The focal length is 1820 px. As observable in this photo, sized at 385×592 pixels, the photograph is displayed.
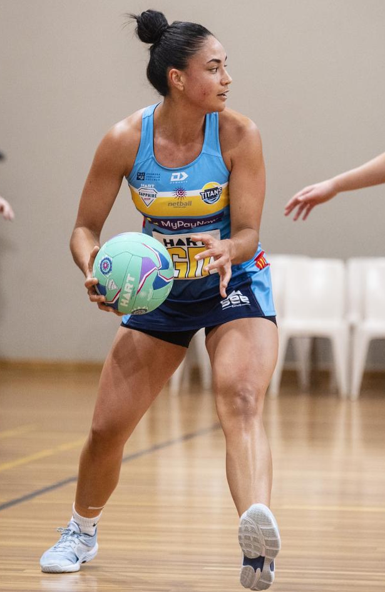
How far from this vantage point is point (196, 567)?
20.0 feet

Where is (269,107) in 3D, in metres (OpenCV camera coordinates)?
(0.78, -1.91, 18.49)

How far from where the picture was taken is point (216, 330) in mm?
5594

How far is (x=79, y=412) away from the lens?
13824 mm

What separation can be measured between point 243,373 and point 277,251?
13.3 metres

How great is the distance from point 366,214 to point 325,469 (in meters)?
8.80

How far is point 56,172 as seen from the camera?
1916cm

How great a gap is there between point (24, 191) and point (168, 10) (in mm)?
2438

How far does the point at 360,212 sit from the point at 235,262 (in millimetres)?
13076

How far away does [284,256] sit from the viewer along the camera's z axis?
17.9 m

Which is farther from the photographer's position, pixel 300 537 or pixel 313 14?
pixel 313 14

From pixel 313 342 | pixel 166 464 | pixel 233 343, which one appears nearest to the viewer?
pixel 233 343

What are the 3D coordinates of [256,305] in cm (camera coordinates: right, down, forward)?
(20, 3, 560)

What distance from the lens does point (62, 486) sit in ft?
28.8

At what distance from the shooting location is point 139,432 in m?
12.2

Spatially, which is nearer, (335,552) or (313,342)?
(335,552)

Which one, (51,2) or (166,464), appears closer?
(166,464)

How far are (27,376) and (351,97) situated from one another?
4.32 m

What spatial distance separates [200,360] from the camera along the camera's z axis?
17.7 metres

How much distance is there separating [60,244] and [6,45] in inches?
86.1

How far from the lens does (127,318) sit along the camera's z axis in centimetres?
594

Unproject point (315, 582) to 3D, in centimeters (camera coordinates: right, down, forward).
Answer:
(39, 91, 576)

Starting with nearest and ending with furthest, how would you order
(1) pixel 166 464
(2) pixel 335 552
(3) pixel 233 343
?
(3) pixel 233 343
(2) pixel 335 552
(1) pixel 166 464
